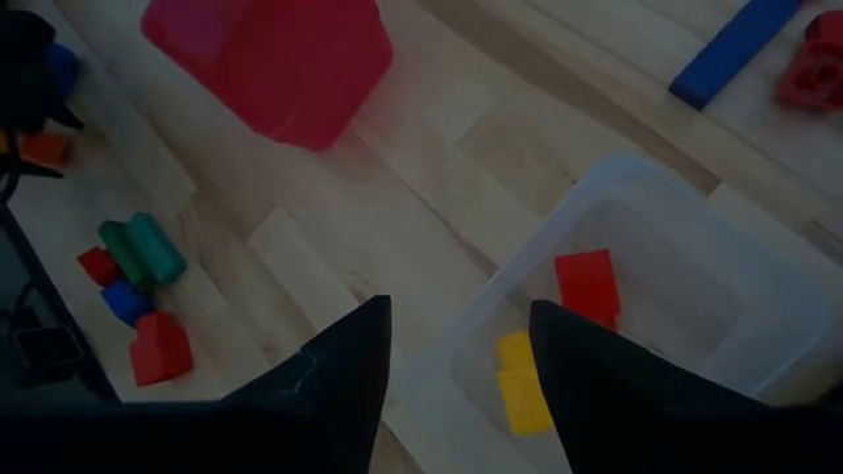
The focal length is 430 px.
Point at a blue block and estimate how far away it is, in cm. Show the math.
Pixel: (761, 26)
Edge pixels: (720, 31), (750, 59)
Size in the image = sqrt((750 - 720)**2 + (59 - 31)**2) = 41 px
True size ~ 2.5 cm
Depth = focal length * true size / size in the image = 430 * 2.5 / 41 = 26.2 cm
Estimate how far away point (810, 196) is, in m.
0.252
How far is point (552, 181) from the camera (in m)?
0.300
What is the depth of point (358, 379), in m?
0.073
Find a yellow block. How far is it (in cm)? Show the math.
Pixel: (528, 414)
Edge pixels: (517, 369), (533, 432)
Size in the image = sqrt((533 - 517)**2 + (432 - 369)**2) = 65 px
True size ~ 3.8 cm
Depth = focal length * true size / size in the image = 430 * 3.8 / 65 = 25.1 cm
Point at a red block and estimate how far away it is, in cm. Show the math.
Pixel: (584, 269)
Edge pixels: (561, 298), (617, 287)
Size in the image = sqrt((617 - 561)**2 + (298 - 287)**2) = 57 px
True size ~ 3.2 cm
Depth = focal length * true size / size in the image = 430 * 3.2 / 57 = 24.1 cm
